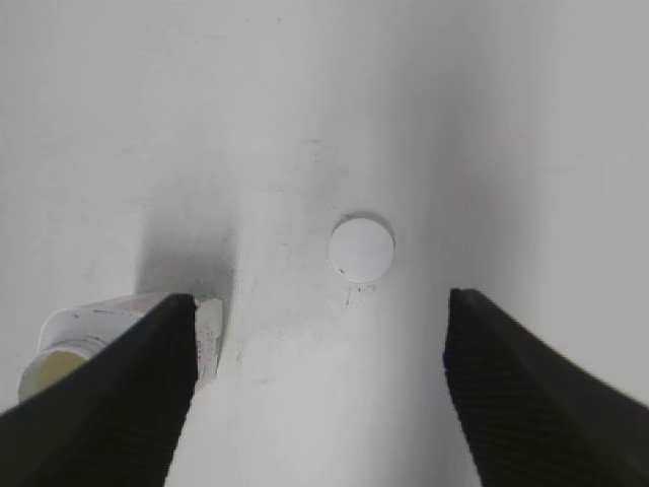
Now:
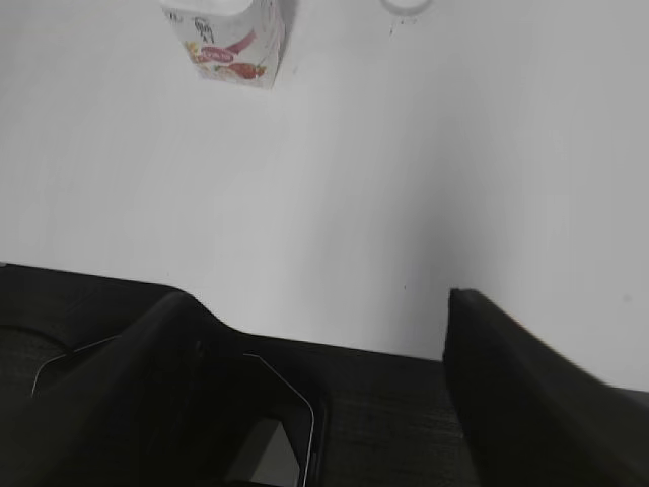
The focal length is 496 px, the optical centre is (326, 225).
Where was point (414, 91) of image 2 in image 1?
[380, 377]
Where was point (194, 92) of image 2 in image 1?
hidden
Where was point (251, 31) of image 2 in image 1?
hidden
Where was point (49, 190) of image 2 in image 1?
out of view
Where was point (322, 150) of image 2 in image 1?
[281, 455]
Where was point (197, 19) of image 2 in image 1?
hidden
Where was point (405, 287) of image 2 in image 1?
out of view
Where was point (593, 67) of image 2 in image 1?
[593, 336]
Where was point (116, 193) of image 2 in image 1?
out of view
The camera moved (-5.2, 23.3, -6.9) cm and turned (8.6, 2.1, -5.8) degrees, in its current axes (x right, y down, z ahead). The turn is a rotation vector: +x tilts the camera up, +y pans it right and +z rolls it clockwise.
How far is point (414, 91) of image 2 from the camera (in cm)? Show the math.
In image 1: (380, 377)
Lens distortion: small
Without the rotation = (380, 377) rotated by (-8.6, -2.1, 5.8) degrees = (344, 467)
Disparity in y = 467 - 91 = 376 px
Pixels from centre = 467 - 225 = 242 px
Depth = (focal length * move down - pixels from centre * move ahead) / disparity = (496 * 23.3 - 242 * (-6.9)) / 376 = (11556.8 - (-1669.8)) / 376 = 13226.6 / 376 = 35.2 cm
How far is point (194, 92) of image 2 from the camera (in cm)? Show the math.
In image 1: hidden, so can't triangulate
Depth by eye ~ 35.9 cm
